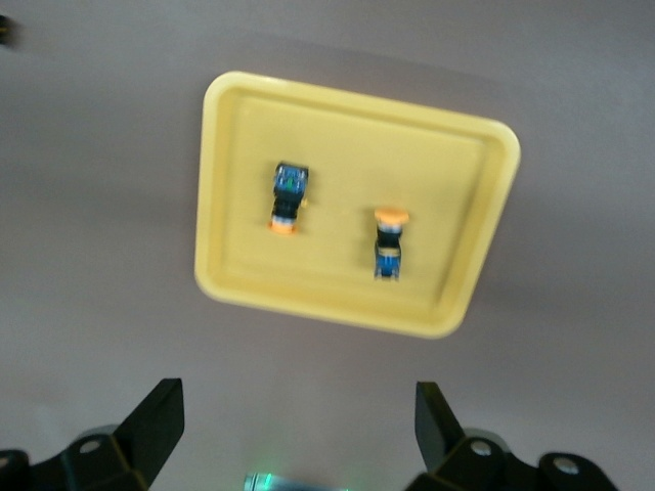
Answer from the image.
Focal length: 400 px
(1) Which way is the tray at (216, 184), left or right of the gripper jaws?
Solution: left
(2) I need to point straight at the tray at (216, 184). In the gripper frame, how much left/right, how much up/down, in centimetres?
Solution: left: 11.6; up: 9.7
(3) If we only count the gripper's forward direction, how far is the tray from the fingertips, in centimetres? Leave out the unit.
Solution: 30.4
